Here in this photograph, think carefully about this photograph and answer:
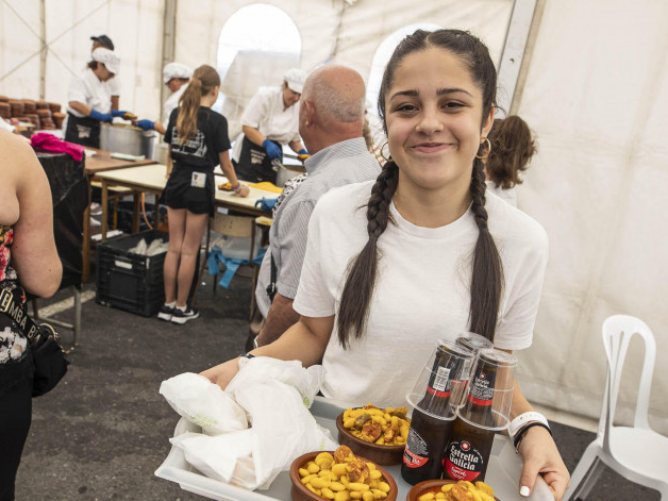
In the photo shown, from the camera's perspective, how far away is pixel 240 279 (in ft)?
19.3

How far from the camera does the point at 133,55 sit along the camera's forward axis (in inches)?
365

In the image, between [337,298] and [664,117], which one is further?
[664,117]

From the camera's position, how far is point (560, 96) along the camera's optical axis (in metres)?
3.04

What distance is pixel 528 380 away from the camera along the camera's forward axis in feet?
11.6

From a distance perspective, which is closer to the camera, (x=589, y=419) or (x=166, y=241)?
(x=589, y=419)

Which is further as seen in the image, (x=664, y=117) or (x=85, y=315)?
(x=85, y=315)

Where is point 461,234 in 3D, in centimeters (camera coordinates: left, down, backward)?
(-30, -4, -122)

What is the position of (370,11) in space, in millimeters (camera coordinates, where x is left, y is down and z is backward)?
(-558, -3601, -7919)

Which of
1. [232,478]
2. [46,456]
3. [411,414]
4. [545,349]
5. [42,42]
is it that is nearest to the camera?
[232,478]

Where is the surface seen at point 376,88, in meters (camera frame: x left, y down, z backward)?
(-0.68, -2.60, -8.46)

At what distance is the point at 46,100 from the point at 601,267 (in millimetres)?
9204

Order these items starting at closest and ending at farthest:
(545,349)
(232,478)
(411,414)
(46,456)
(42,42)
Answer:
(232,478) → (411,414) → (46,456) → (545,349) → (42,42)

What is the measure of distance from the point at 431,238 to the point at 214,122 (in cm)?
317

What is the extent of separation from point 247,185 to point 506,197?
101 inches

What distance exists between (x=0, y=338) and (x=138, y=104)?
9351mm

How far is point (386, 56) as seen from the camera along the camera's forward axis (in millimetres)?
8242

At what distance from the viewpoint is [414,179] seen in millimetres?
1162

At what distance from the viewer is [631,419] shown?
348cm

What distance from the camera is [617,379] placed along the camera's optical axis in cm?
264

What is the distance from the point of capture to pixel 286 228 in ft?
6.78

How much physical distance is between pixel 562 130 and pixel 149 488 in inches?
116

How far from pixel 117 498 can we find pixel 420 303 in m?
2.00
